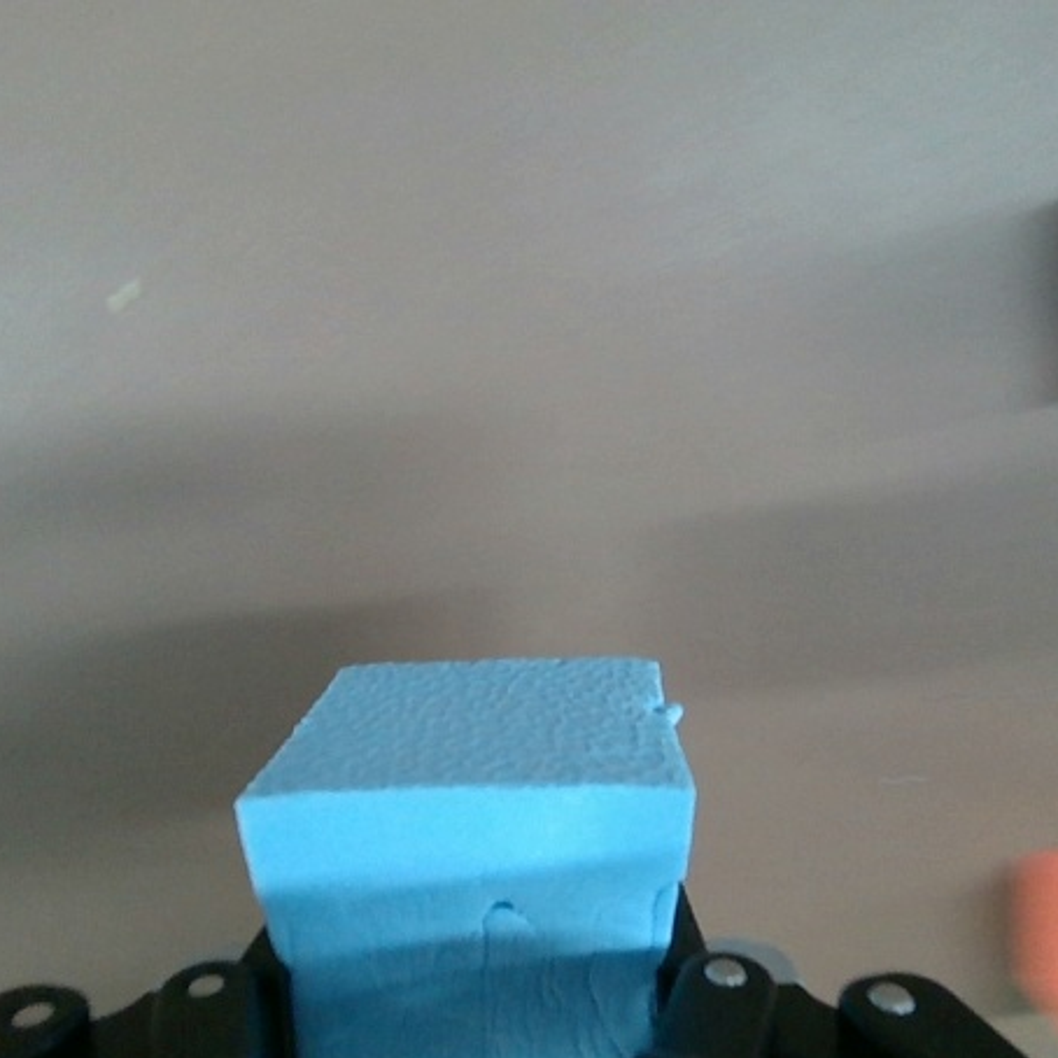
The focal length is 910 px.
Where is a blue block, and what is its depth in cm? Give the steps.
Position in the image: (464, 833)
Opposite edges: (255, 887), (676, 887)
Apparent size = 676 − 255 = 421 px
Real size ≈ 5.5 cm
Depth = focal length × real size / apparent size = 910 × 5.5 / 421 = 11.9 cm
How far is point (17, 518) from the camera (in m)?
0.289
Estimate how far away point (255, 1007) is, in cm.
11.0
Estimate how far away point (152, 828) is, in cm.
32.3
